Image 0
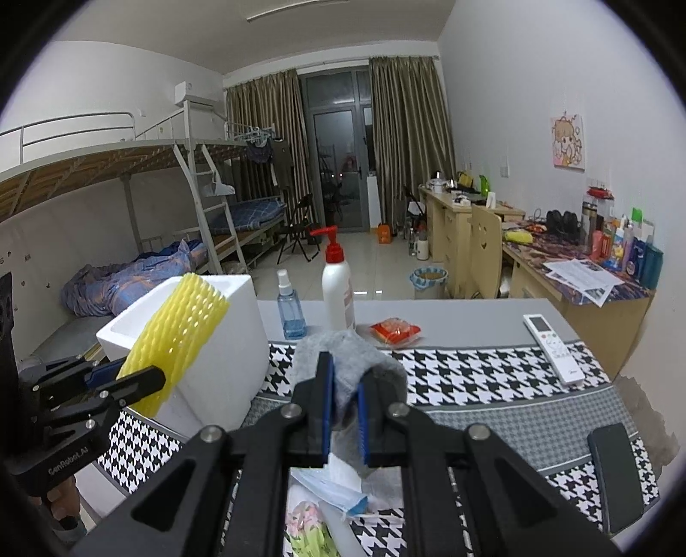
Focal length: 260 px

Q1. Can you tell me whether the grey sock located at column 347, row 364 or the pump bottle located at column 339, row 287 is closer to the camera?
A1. grey sock

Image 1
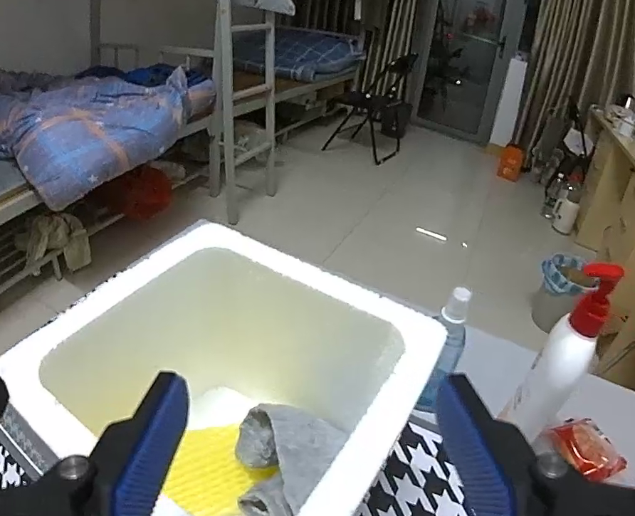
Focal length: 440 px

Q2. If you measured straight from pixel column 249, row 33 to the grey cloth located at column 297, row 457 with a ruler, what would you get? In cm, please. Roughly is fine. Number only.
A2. 346

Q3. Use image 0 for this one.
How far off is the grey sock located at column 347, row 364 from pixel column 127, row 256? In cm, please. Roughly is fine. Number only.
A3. 282

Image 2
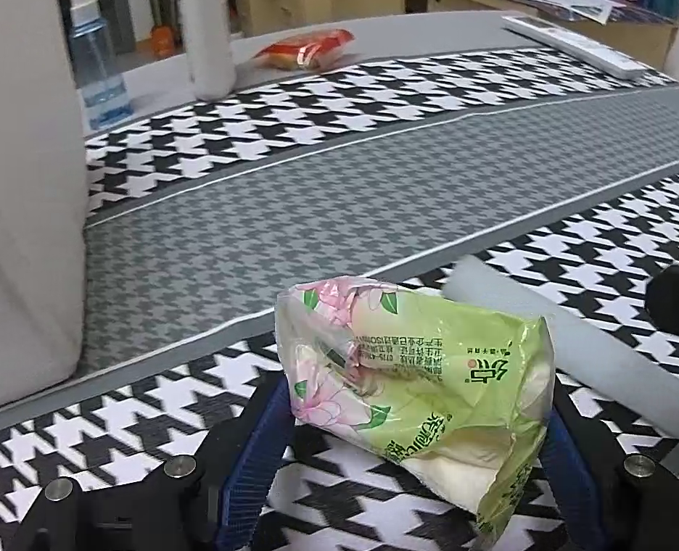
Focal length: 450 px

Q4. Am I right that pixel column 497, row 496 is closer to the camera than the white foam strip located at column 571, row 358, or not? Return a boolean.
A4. True

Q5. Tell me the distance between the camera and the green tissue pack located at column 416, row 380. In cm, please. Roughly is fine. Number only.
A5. 10

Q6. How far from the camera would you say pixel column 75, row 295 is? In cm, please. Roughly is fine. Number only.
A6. 17

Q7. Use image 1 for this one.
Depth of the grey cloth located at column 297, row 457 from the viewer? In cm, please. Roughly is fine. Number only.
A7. 24

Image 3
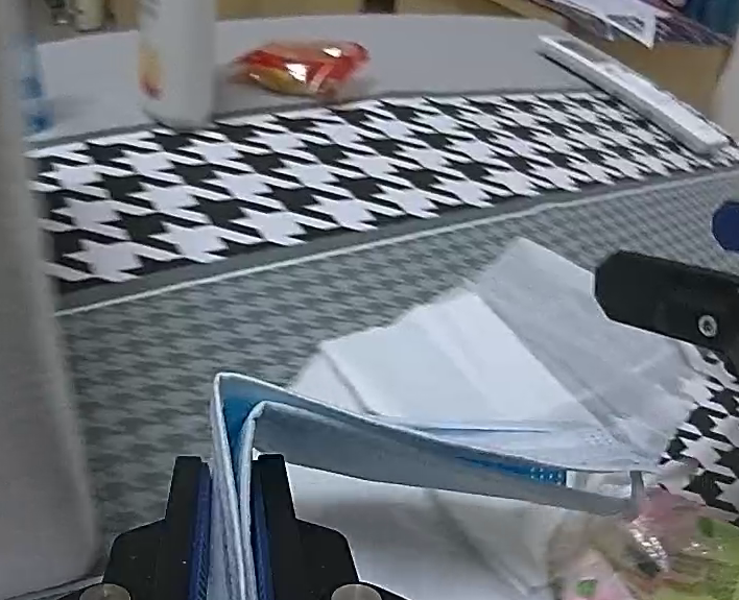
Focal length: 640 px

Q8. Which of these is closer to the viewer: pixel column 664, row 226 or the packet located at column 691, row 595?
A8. packet located at column 691, row 595

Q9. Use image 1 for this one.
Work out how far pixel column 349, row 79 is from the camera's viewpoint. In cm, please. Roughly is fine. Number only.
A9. 336

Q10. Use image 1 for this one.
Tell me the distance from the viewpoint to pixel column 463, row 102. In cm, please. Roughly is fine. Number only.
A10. 356

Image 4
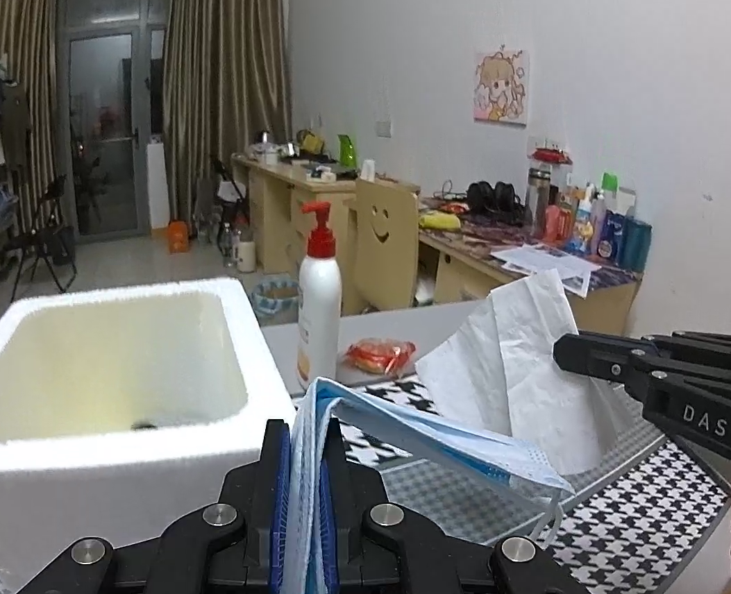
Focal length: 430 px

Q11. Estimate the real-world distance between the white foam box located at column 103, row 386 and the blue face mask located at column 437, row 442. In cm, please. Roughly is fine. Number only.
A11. 26

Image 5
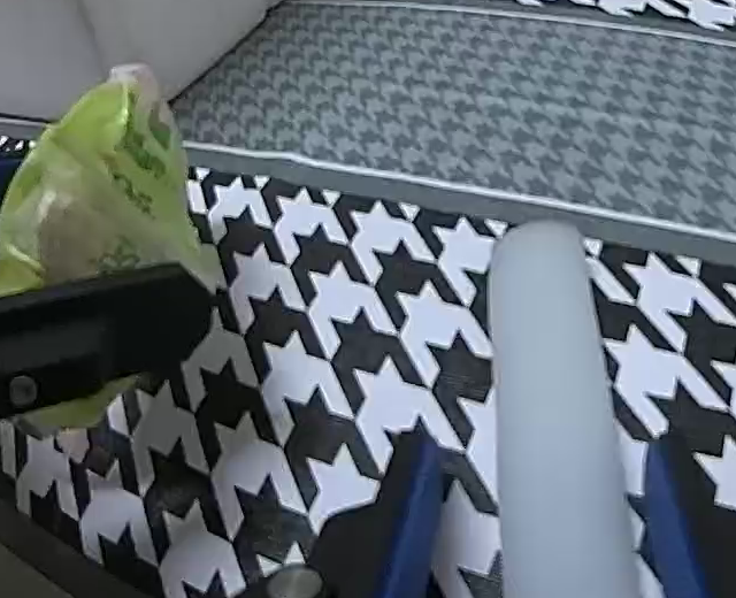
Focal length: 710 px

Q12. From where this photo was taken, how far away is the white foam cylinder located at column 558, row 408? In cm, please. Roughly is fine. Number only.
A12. 12

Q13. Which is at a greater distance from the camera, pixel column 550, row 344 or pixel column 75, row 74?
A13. pixel column 75, row 74

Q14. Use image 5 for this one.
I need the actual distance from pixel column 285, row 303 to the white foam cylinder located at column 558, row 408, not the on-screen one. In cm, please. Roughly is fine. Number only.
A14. 7

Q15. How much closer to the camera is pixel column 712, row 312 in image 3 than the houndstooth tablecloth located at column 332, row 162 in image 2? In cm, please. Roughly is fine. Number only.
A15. 11

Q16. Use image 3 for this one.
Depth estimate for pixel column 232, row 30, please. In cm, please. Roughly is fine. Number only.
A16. 45

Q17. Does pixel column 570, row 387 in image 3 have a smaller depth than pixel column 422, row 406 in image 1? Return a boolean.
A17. True

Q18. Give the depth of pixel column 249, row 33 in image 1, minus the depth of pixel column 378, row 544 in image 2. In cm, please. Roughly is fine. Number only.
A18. 298

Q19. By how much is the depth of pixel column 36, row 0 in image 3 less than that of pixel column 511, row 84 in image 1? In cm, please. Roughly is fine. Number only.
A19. 58

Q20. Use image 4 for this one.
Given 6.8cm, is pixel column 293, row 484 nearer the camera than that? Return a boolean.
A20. False

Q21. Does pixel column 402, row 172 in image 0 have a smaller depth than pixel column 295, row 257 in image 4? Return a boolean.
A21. False

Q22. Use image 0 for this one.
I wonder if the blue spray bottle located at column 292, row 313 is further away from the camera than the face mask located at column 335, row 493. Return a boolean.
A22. True

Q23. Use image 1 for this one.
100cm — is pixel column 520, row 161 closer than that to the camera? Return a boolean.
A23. False

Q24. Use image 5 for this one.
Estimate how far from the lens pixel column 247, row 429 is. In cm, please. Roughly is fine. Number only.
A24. 15

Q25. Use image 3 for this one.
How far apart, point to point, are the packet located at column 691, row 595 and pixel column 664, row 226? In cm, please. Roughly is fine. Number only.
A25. 25

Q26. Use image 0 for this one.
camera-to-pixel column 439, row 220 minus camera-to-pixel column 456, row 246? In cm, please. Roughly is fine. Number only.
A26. 73

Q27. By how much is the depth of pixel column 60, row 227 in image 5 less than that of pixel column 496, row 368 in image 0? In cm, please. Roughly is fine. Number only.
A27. 24

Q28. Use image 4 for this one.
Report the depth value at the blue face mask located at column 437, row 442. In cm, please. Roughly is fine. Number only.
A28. 12

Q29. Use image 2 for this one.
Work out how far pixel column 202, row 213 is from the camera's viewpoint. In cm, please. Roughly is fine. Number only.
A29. 22

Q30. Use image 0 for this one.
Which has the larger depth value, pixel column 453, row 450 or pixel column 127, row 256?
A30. pixel column 127, row 256

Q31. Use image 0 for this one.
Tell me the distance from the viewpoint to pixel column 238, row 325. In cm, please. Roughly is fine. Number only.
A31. 31

